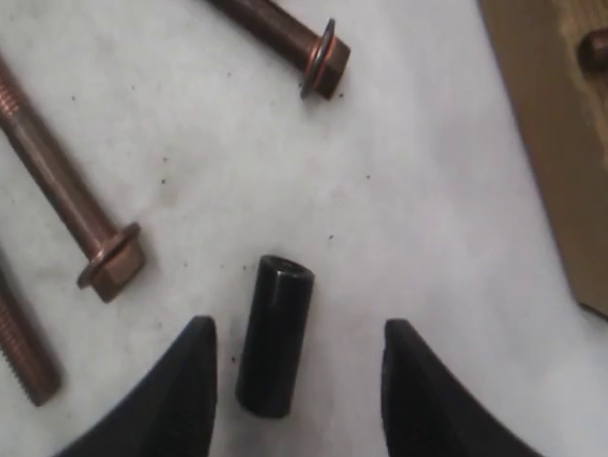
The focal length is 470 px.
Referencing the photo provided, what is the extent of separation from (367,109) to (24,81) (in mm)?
98

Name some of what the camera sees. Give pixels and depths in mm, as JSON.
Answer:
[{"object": "black sleeve", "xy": [276, 335], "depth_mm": 133}]

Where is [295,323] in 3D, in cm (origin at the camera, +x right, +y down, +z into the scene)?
(-0.2, 2.6, 13.4)

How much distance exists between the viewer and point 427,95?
14.9cm

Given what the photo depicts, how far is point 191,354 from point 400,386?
45mm

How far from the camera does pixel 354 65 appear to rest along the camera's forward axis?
0.145m

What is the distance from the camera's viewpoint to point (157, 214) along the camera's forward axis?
142mm

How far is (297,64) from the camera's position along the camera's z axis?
139 millimetres

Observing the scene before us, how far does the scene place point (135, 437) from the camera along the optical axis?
0.078 m

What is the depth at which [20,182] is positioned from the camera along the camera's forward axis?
135 millimetres

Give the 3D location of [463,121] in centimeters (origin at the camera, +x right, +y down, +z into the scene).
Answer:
(5.1, -3.4, 15.2)

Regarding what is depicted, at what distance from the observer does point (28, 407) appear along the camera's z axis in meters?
0.144

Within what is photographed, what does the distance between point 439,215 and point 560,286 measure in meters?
0.050

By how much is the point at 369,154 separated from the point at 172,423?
96 millimetres

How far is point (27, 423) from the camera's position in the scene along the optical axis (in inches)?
5.68
